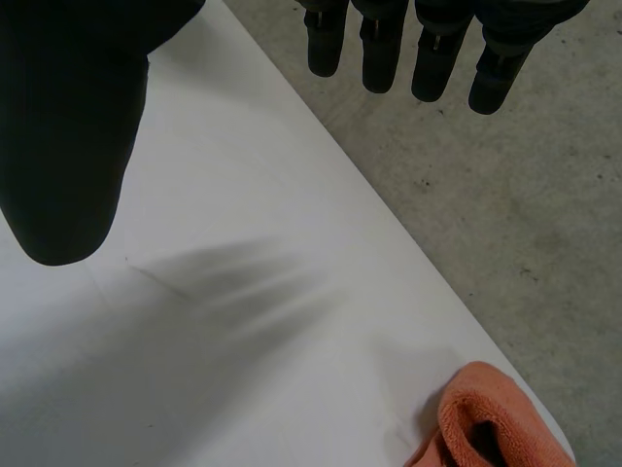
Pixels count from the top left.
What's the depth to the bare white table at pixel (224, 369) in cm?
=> About 22.0 cm from the camera.
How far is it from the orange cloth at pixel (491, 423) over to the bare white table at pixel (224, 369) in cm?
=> approx 18.7 cm
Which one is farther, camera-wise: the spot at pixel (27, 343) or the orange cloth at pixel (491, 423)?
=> It's the orange cloth at pixel (491, 423).
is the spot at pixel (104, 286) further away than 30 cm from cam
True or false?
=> false
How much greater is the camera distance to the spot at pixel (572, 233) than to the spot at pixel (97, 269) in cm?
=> The gap is 34.2 cm.
